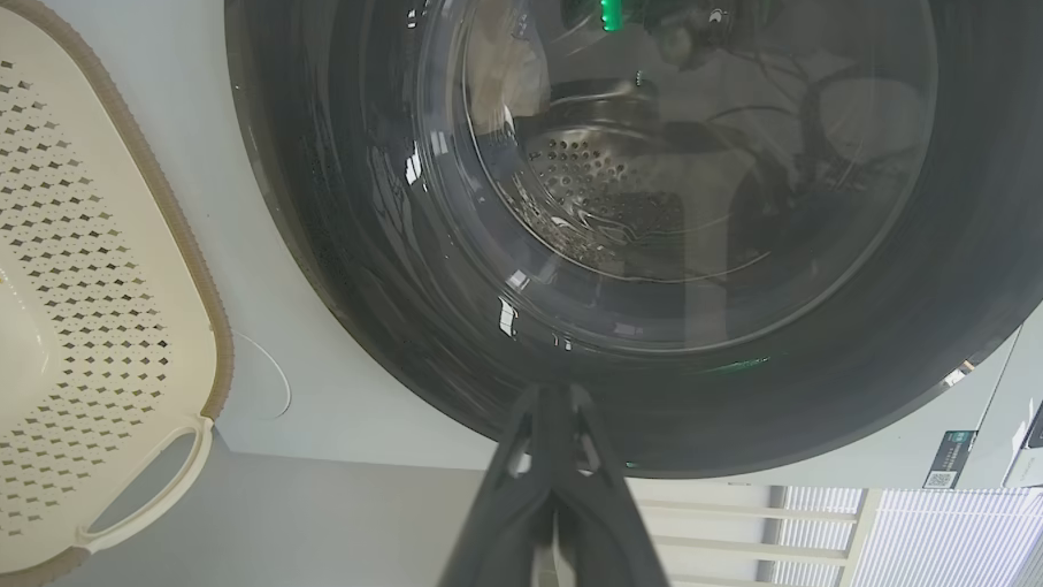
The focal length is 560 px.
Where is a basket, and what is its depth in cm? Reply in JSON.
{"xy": [35, 348], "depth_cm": 40.3}
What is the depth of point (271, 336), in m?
0.457
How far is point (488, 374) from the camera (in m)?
0.389
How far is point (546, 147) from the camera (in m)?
0.341
